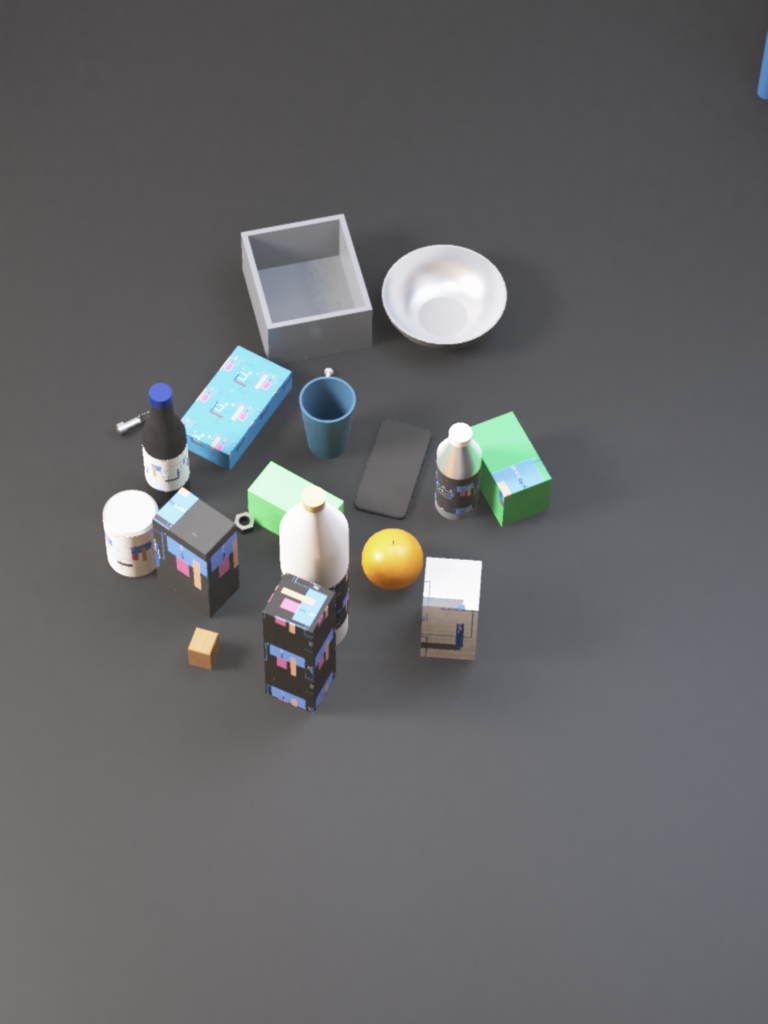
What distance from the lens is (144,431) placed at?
13.278 feet

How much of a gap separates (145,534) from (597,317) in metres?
0.773

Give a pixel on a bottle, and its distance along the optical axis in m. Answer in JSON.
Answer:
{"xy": [164, 448], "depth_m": 4.041}

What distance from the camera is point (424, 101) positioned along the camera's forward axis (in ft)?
14.982

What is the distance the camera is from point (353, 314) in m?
4.240

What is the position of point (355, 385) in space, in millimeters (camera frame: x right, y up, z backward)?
(-40, 179, -4276)

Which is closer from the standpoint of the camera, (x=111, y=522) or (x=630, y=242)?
(x=111, y=522)

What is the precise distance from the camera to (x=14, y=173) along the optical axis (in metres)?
4.480

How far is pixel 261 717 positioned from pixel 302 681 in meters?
0.093

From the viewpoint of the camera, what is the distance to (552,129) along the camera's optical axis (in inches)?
178.70

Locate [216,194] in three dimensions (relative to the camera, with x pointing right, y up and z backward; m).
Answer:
(-0.248, 0.470, -4.463)

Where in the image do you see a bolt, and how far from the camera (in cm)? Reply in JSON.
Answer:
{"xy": [131, 424], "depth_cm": 421.7}

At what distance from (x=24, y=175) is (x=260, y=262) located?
39.6 cm

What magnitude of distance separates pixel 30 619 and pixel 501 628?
63.4 centimetres

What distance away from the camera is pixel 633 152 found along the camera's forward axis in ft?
14.817

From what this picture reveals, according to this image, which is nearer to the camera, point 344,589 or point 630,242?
point 344,589

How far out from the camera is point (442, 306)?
434.9 centimetres

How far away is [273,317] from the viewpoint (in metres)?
4.336
